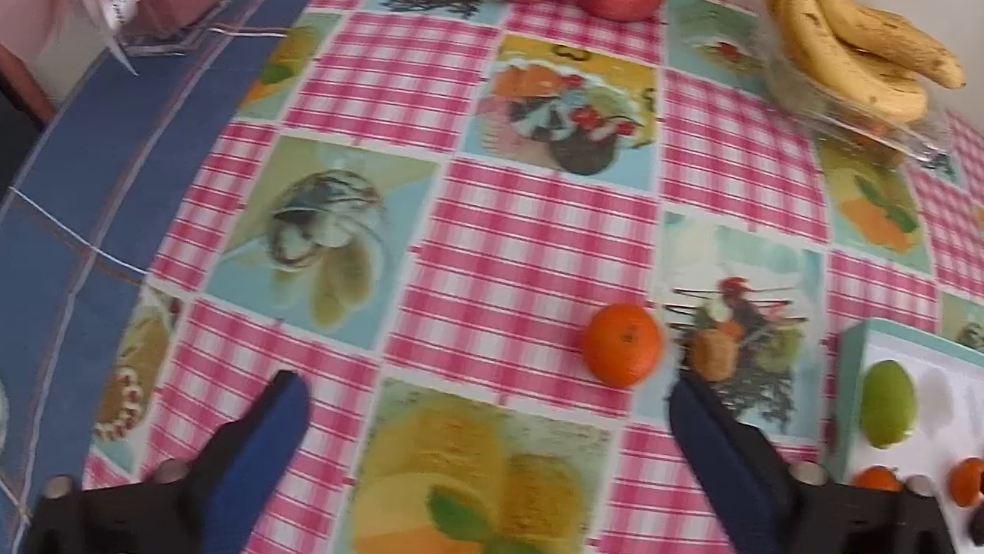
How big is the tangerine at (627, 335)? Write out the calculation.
Physical size: about 3.7 cm
Opposite edges: (599, 379), (645, 309)
Size in the image = sqrt((645 - 599)^2 + (379 - 309)^2) = 84 px
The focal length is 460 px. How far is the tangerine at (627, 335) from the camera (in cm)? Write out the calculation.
Depth = focal length * physical size / size in the image = 460 * 3.7 / 84 = 20.3 cm
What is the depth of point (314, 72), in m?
0.296
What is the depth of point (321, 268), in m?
0.236
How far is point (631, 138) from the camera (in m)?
0.265
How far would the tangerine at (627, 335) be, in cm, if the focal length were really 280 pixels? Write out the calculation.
Depth = focal length * physical size / size in the image = 280 * 3.7 / 84 = 12.3 cm
